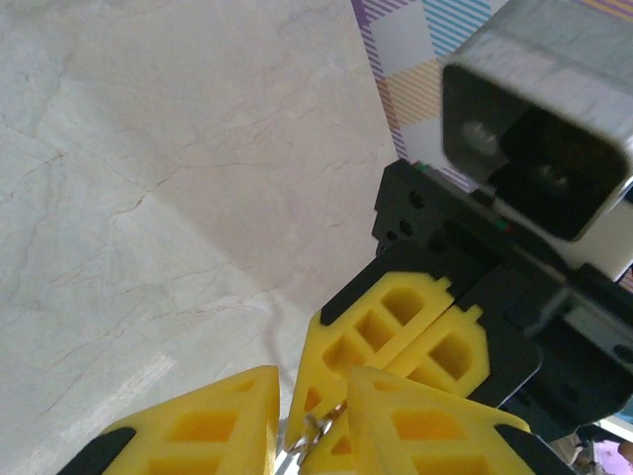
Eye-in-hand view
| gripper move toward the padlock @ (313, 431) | Left by 0.000m, down by 0.020m, forward by 0.003m. |
